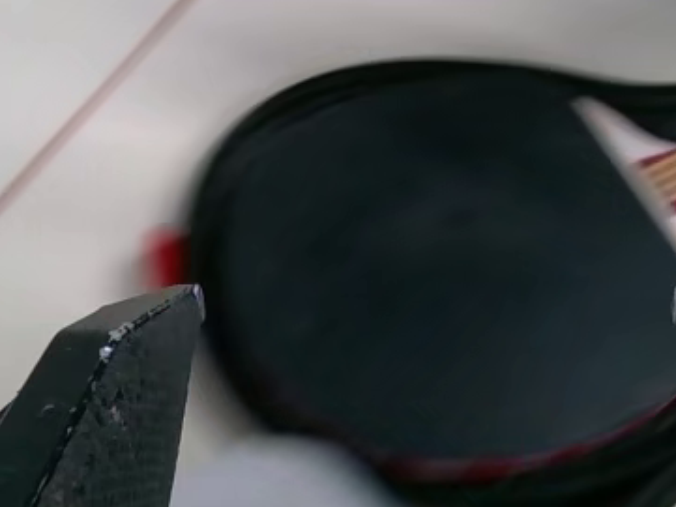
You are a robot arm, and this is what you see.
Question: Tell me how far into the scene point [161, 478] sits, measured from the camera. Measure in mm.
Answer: 87 mm.

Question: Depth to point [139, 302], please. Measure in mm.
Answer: 92 mm.

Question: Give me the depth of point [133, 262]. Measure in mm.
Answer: 246 mm.

